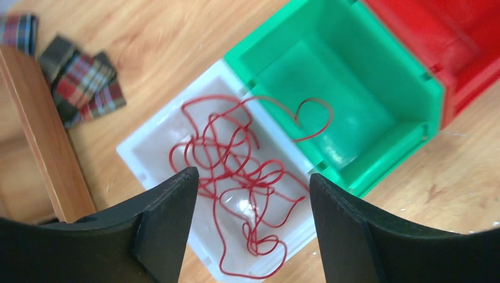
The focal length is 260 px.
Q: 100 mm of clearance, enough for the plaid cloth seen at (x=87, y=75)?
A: Yes.
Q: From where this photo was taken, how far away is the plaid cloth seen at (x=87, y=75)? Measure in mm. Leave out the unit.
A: 291
